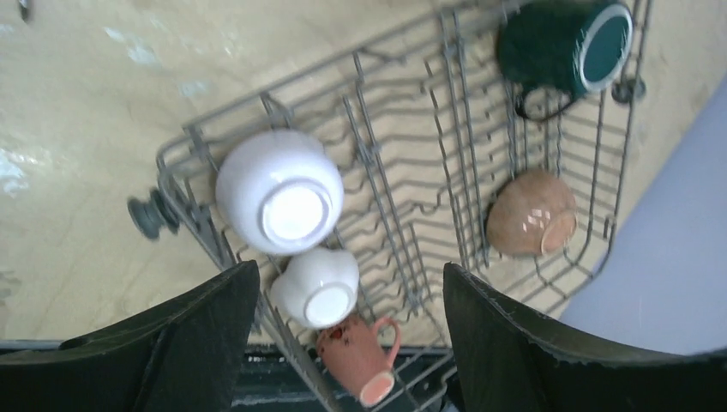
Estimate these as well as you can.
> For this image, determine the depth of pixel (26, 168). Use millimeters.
Approximately 255 millimeters.
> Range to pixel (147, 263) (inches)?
Approximately 12.8 inches.
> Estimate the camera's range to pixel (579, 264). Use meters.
Approximately 0.710 meters.
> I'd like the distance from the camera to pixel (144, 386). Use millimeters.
Approximately 71 millimeters.
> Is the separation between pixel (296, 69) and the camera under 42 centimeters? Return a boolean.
True
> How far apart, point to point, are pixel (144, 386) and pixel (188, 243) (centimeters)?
Approximately 28.8 centimeters.
